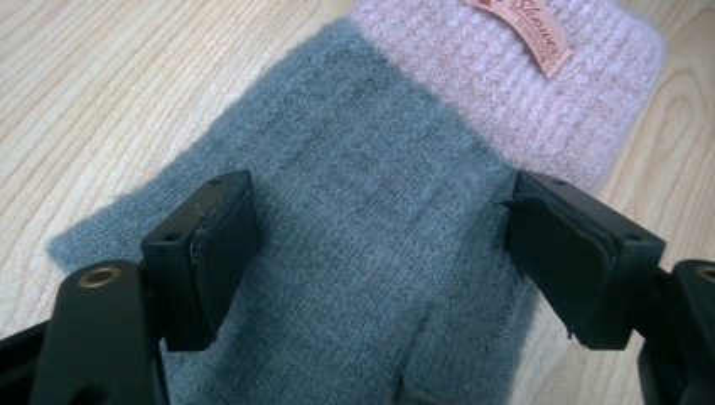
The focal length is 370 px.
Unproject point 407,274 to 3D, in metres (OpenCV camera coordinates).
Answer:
(0.013, 0.019, 0.100)

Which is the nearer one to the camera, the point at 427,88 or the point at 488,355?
the point at 488,355

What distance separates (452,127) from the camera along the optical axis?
4.65 inches

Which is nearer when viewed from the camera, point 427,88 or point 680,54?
point 427,88

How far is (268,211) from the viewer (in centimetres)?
10.4

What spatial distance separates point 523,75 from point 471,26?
2.6 centimetres

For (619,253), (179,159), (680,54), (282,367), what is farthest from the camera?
(680,54)

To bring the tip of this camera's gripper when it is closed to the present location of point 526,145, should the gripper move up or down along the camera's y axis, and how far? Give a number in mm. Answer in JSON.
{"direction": "up", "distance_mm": 20}

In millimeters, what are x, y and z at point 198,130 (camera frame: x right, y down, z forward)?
(-54, -24, 123)

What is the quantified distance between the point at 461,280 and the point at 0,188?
14.1 cm

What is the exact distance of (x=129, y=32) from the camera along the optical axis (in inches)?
5.19

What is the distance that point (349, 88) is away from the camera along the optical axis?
11.9 centimetres

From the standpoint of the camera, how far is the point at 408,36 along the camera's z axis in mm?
129

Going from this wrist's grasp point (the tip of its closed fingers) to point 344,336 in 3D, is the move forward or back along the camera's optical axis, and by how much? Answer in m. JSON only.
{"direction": "back", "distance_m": 0.017}

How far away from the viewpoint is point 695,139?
0.136 m

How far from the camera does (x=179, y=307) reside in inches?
2.64

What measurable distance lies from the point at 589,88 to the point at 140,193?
0.152 metres

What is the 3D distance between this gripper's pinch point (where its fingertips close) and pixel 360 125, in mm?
28

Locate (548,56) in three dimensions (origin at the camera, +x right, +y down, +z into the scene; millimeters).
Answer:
(68, -52, 129)

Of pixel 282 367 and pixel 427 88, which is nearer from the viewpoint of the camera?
pixel 282 367

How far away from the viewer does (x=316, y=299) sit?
97 mm

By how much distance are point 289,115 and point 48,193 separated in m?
0.079

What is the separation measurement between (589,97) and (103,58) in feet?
0.562

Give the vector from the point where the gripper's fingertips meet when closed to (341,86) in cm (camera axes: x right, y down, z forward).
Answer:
(-1.5, -4.0, 0.8)

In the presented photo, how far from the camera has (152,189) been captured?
0.348 ft

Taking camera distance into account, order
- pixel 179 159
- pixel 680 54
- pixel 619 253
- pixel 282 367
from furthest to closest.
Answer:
pixel 680 54, pixel 179 159, pixel 282 367, pixel 619 253
